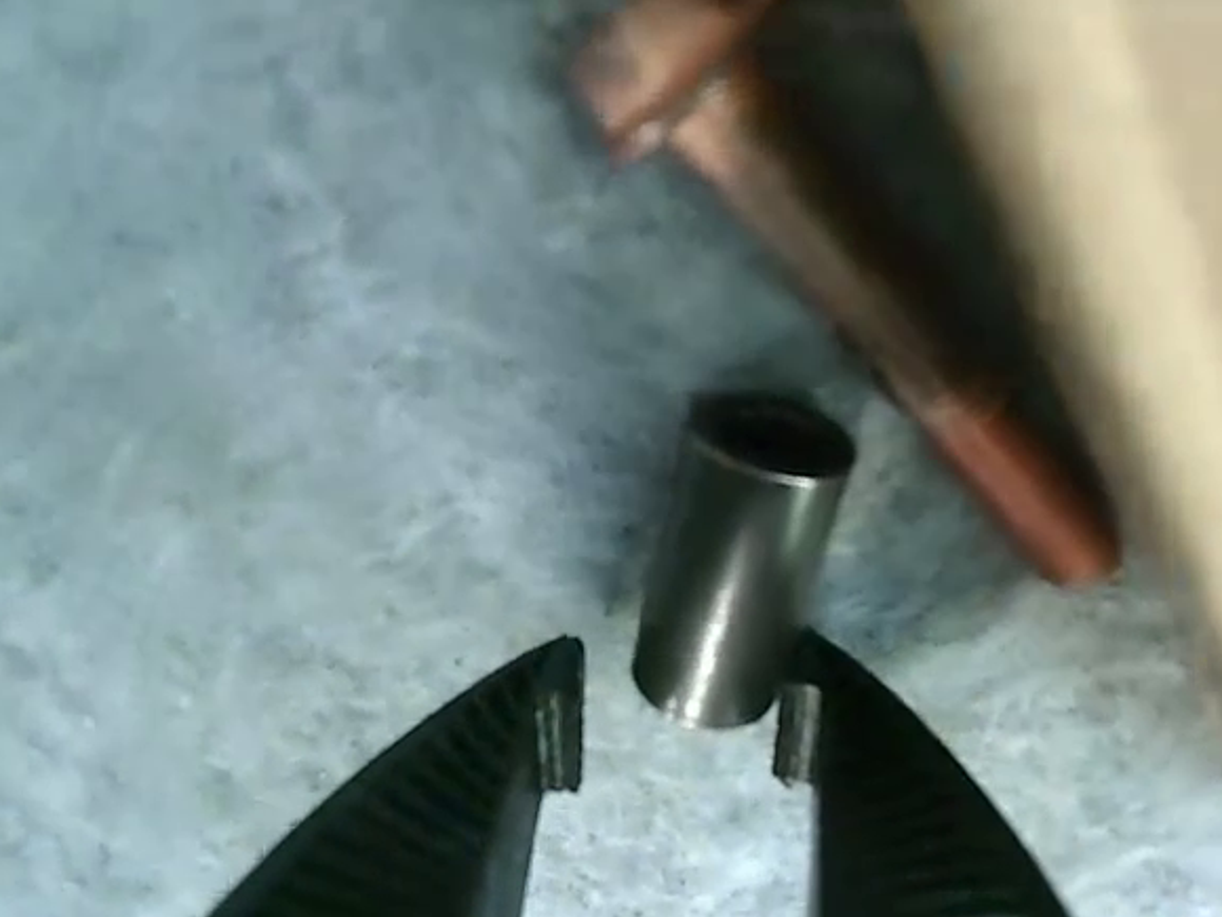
From where the picture was taken, the copper bolt is about 3 inches away.
The estimated distance from the steel sleeve at x=742, y=551 to the copper bolt at x=866, y=342 is 1 inch.
The depth of the table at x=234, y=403 is 4 inches.
